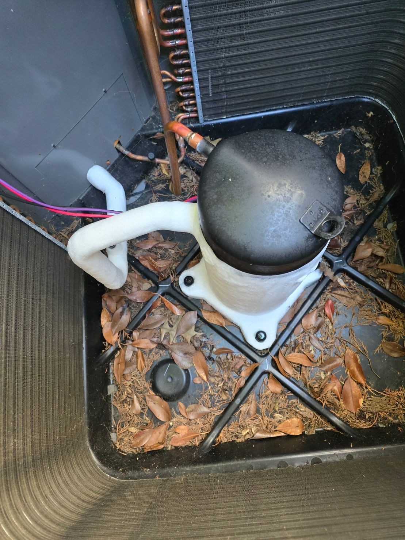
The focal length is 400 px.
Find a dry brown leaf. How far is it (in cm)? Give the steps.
Position in the image: (354, 366)
Endpoints: (346, 349), (362, 384)
Span in the image = √((362 - 346)² + (384 - 349)²) = 38 px
Actual span ≈ 7.5 cm
Distance = focal length · actual span / span in the image = 400 · 7.5 / 38 = 78.9 cm
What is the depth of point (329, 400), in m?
0.754
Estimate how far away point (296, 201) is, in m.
0.481
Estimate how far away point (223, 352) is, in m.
0.809
